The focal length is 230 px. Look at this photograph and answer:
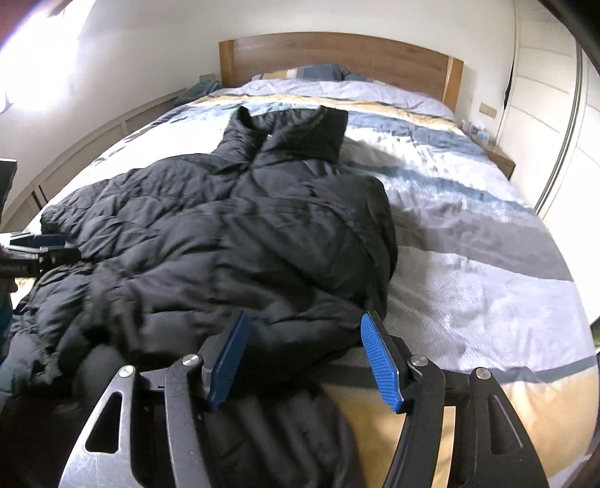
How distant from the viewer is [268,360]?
0.155 meters

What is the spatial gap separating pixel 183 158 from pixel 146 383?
0.470 metres

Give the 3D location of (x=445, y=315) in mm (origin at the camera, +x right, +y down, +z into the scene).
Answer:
(170, 73, 235)

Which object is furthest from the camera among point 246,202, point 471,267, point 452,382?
point 471,267

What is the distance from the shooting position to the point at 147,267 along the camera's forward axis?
0.193 metres

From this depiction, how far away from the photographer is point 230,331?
93 millimetres

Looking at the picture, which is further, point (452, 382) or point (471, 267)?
point (471, 267)

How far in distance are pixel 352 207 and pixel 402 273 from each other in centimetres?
11.1

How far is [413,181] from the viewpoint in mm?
443

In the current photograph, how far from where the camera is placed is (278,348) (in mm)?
153

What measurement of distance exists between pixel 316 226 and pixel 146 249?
178 millimetres

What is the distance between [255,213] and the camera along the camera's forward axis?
0.690ft

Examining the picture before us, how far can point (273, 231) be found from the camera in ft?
0.646

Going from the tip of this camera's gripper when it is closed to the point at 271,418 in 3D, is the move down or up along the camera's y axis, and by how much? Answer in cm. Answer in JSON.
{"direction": "down", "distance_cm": 8.9}

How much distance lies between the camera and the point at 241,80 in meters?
1.431

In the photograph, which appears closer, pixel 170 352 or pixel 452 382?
pixel 452 382

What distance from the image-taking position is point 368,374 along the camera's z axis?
0.654 feet

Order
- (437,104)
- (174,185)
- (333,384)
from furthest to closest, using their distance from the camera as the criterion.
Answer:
1. (437,104)
2. (174,185)
3. (333,384)

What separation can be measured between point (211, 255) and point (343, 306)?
0.371 feet

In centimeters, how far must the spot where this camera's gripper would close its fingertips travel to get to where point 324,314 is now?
4.2

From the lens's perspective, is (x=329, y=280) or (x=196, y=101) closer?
(x=329, y=280)

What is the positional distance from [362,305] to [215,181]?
1.017 feet

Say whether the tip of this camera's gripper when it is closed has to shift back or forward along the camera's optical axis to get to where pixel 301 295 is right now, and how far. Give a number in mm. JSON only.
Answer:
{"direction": "forward", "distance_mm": 47}

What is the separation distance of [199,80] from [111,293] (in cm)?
224.6

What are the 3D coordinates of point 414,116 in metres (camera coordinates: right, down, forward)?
(0.590, -0.743, 0.977)

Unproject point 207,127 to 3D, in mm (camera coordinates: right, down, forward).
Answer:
(-370, -488, 732)

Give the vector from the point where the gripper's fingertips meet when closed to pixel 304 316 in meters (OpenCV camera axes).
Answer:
(-0.001, 0.008, 0.035)
